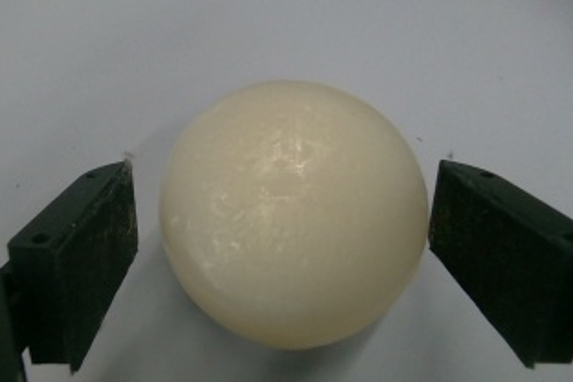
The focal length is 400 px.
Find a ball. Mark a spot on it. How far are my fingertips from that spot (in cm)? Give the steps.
Where the fingertips would meet: at (276, 188), depth ≈ 11.4 cm
Ball: at (294, 208), depth ≈ 9.0 cm
Ahead = object depth − fingertip depth = 9.0 − 11.4 = -2.4 cm
Right of the fingertips ≈ 0.2 cm
Down from the fingertips ≈ 0.3 cm
Distance = √(ahead² + right² + down²) = √((-2.4)² + 0.2² + 0.3²) = 2.4 cm
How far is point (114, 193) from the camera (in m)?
0.084
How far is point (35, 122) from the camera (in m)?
0.137
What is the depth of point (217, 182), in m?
0.092
